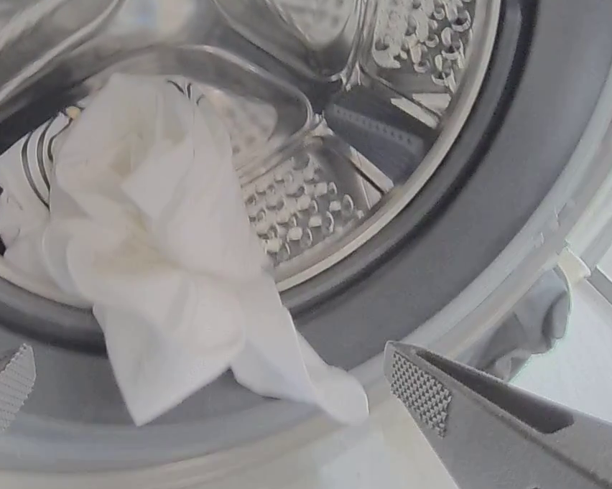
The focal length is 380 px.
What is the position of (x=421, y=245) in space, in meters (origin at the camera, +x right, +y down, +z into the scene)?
(0.073, 0.002, 0.244)

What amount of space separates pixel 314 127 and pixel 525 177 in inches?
10.62

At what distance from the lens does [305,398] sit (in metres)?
0.187

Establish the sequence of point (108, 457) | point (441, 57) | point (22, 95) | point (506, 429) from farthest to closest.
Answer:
point (441, 57) → point (22, 95) → point (108, 457) → point (506, 429)

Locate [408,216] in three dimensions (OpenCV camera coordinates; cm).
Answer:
(6.6, -1.6, 24.5)

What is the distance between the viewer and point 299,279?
0.792 feet

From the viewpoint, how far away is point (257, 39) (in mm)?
314

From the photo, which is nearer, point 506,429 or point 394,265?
point 506,429

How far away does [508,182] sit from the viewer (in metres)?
0.205

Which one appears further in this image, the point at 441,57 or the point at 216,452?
the point at 441,57

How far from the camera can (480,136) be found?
0.211 meters

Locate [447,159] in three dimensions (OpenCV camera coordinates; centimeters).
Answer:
(8.9, -4.9, 23.0)

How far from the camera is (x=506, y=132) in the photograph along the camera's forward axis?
0.196 m

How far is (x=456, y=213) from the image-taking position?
0.231m

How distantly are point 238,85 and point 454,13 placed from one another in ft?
0.689

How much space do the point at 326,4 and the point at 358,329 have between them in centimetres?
31.2

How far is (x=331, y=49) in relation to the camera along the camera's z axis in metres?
0.371

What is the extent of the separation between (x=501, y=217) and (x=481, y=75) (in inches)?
3.16

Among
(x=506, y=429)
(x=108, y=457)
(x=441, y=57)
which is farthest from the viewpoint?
(x=441, y=57)

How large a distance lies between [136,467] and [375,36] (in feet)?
1.353

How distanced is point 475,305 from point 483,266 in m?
0.024

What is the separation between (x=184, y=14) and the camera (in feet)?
0.844

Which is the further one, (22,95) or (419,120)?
(419,120)
